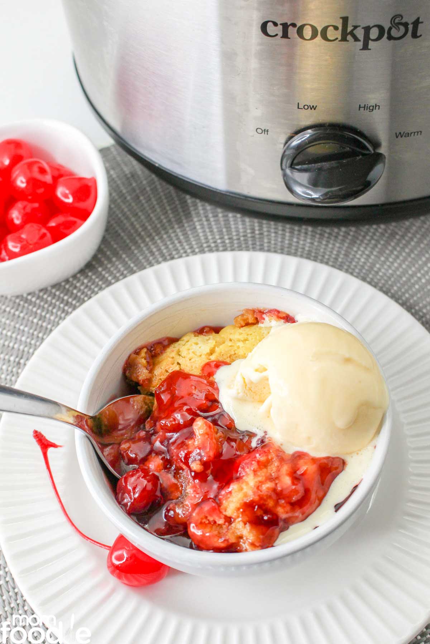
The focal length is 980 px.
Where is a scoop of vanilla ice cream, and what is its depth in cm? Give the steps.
Position in the image: (307, 389)
Opposite edges: (216, 376), (387, 400)
Apparent size = √((387 - 216)² + (400 - 376)²) = 173 px
True size ≈ 6.2 cm
Distance from the camera = focal length × true size / apparent size = 980 × 6.2 / 173 = 35.1 cm
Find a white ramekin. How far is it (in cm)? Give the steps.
Position in the image: (179, 324)
Opposite edges: (171, 298), (259, 571)
Apparent size = √((259 - 171)² + (571 - 298)²) = 287 px
True size ≈ 10.8 cm
Distance from the camera = focal length × true size / apparent size = 980 × 10.8 / 287 = 36.9 cm
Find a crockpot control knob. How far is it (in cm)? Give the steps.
Position in the image: (330, 164)
Opposite edges: (280, 165), (385, 161)
Apparent size = √((385 - 280)² + (165 - 161)²) = 105 px
True size ≈ 4.2 cm
Distance from the camera = focal length × true size / apparent size = 980 × 4.2 / 105 = 39.2 cm
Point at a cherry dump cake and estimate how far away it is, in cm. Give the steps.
Position in the image: (216, 448)
Opposite edges: (207, 326), (234, 550)
Apparent size = √((234 - 207)² + (550 - 326)²) = 226 px
True size ≈ 8.2 cm
Distance from the camera = focal length × true size / apparent size = 980 × 8.2 / 226 = 35.6 cm
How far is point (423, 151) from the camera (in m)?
0.400
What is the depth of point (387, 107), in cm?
37.6
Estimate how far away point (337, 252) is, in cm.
48.1
